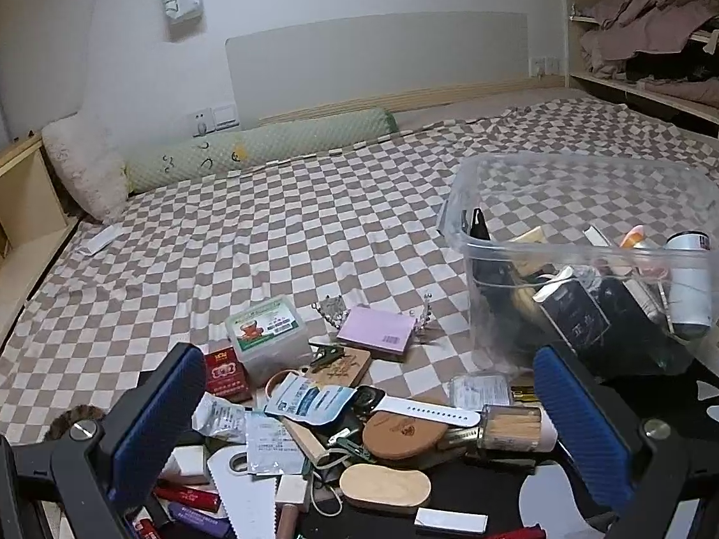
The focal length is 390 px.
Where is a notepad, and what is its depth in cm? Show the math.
Position in the image: (378, 330)
Opposite edges: (345, 320), (409, 337)
Apparent size = sqrt((409 - 345)^2 + (337 - 320)^2) = 66 px
Actual size: about 9.2 cm
Depth = focal length * actual size / apparent size = 390 * 9.2 / 66 = 54.4 cm
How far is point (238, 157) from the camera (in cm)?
115.8
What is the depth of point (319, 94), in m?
1.28
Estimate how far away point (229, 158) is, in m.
1.15
